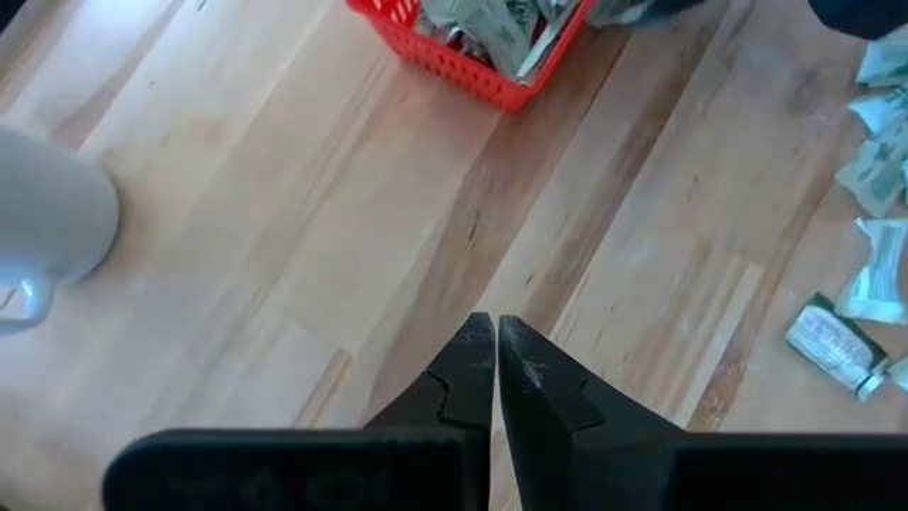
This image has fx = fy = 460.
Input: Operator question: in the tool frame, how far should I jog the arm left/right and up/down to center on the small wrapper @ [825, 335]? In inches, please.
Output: Move the gripper 7.4 in to the right and 2.7 in down.
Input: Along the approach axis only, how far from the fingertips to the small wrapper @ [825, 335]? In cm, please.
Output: 12.2 cm from the fingertips.
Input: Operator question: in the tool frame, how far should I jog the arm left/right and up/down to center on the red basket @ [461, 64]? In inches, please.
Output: Aligning the claw with the red basket @ [461, 64] in the end effector's frame takes 0.3 in to the left and 2.7 in up.
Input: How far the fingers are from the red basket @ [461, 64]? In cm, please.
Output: Distance is 17.8 cm.
